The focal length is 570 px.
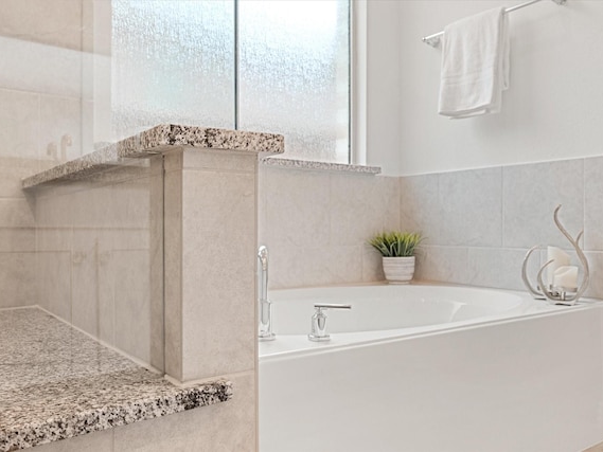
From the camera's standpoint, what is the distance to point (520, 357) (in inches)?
70.0

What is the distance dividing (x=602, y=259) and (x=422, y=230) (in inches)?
36.1

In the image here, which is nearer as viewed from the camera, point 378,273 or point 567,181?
point 567,181

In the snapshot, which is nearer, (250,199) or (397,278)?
(250,199)

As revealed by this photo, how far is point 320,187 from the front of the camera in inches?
106

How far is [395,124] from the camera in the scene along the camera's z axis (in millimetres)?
3012

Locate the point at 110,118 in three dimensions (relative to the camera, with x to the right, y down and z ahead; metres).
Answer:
(-0.44, -0.25, 1.33)

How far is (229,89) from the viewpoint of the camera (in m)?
2.10

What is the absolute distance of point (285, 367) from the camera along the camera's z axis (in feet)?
4.12

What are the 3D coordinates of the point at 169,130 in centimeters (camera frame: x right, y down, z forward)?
(-20, -14, 86)

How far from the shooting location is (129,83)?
63.9 inches

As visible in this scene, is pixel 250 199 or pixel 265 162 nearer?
pixel 250 199

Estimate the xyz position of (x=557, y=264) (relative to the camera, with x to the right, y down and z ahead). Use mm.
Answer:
(999, 149, 2205)

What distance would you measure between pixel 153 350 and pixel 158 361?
0.08 feet

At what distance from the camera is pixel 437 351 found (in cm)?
153

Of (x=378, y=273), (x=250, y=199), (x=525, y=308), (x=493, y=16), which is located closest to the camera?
(x=250, y=199)

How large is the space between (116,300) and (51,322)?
1.27ft

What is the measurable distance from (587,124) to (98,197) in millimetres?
1921

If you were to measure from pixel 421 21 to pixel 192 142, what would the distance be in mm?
2378

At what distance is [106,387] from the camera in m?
0.88

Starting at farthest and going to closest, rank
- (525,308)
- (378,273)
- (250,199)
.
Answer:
1. (378,273)
2. (525,308)
3. (250,199)

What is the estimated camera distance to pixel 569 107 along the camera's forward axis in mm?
2297

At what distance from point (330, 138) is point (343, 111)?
0.17 meters
